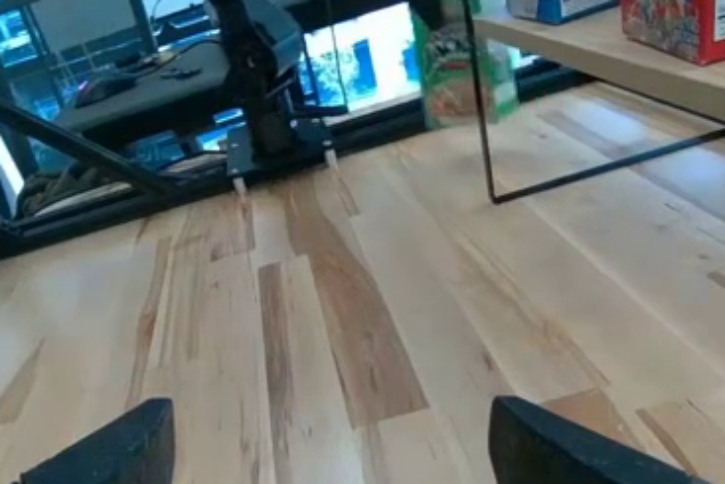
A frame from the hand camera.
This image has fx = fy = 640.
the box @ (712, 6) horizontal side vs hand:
right
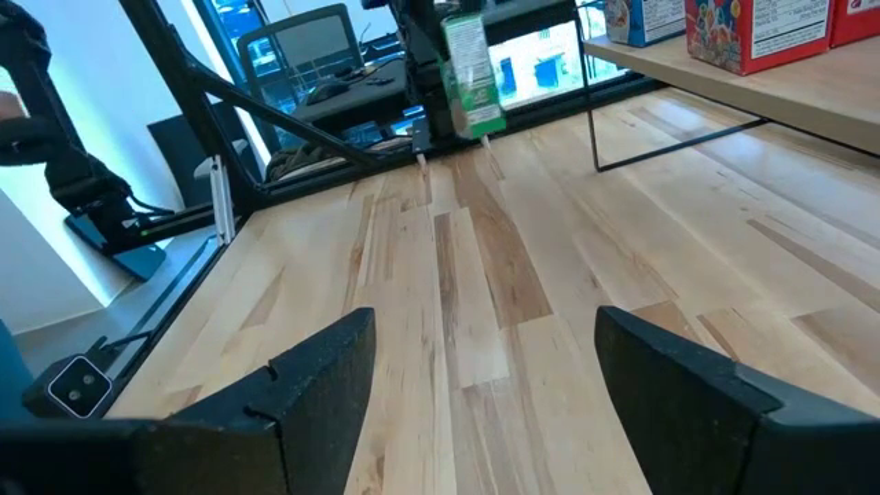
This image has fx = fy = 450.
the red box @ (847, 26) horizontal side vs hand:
right
